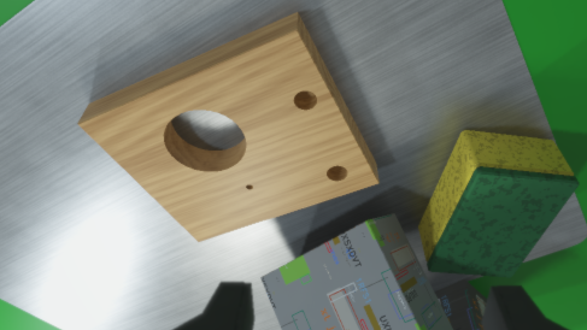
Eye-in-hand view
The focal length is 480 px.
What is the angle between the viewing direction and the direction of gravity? 43 degrees
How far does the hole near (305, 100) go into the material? 0.01 m
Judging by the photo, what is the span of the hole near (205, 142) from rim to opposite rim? 0.04 m
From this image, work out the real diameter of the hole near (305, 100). 0.01 m
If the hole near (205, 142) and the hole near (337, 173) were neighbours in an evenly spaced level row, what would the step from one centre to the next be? 0.07 m
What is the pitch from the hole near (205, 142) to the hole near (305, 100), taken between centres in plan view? 0.06 m
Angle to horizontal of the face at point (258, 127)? 0 degrees
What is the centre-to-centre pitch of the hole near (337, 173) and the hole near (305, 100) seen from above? 0.05 m
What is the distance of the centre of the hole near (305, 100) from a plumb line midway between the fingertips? 0.05 m
